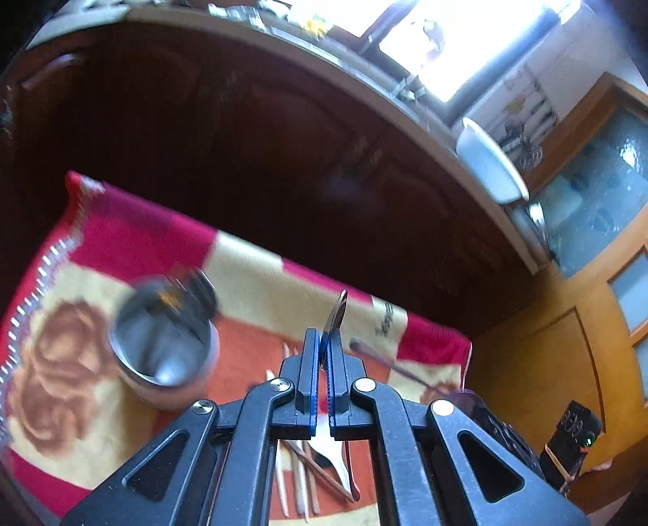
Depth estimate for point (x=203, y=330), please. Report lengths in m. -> About 0.170 m.
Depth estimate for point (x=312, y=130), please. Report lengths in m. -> About 0.531 m.
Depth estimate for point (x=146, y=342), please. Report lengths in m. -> About 0.148 m.
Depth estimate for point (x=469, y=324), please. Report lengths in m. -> About 1.064 m.
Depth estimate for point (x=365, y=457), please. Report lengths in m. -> About 0.290 m.
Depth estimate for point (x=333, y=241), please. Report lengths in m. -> About 0.797 m.
